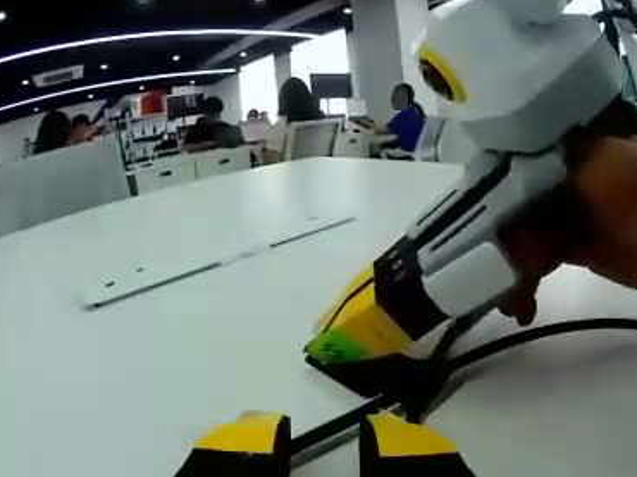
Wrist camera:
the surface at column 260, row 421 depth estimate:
98 mm.
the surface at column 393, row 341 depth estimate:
142 mm.
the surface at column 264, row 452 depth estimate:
78 mm.
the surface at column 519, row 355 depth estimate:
158 mm.
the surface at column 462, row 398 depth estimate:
138 mm.
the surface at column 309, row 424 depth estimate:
137 mm.
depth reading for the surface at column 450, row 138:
5071 mm.
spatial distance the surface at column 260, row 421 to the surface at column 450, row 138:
5580 mm.
